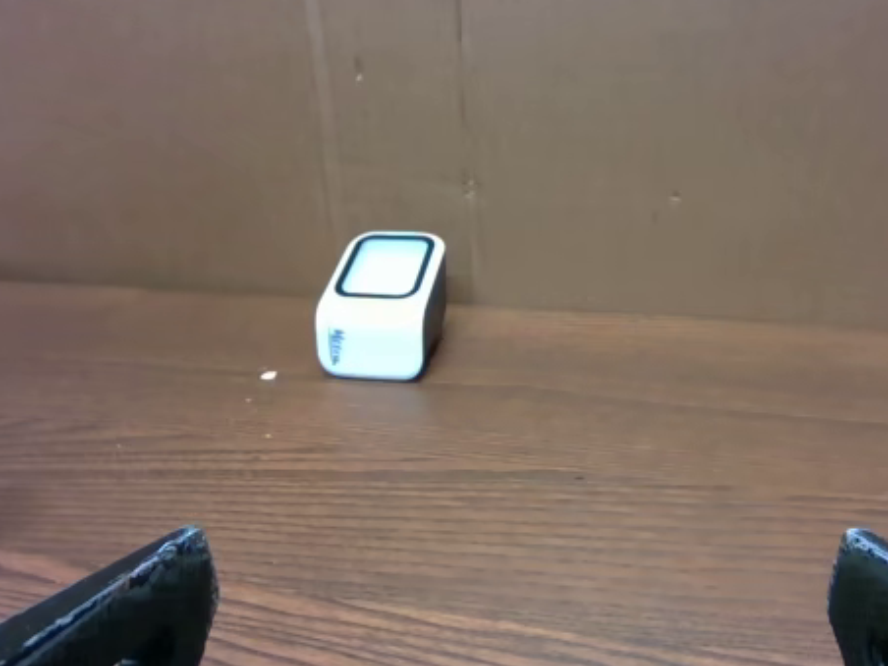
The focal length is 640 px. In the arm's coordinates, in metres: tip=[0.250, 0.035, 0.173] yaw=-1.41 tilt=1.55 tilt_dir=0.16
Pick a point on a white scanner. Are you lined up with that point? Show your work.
White scanner: at (382, 305)
Spot straight below the gripper: below the picture
Error right in the picture ~ -0.112 m
Error up in the picture ~ 0.394 m
Picture right, in the arm's axes = (cos(yaw), sin(yaw)) = (cos(-1.41), sin(-1.41)) = (0.160, -0.987)
Picture up, in the arm's axes = (-sin(yaw), cos(yaw)) = (0.987, 0.160)
Move = error right * picture right + error up * picture up = -0.112 * (0.160, -0.987) + 0.394 * (0.987, 0.160) = (0.371, 0.174) m
Target = tip + move = (0.250, 0.035) + (0.371, 0.174) = (0.621, 0.209) m
Length of the move = sqrt(0.371**2 + 0.174**2) = 0.410 m
Lined up (within 0.02 m)? 0.410 >= 0.02, so no
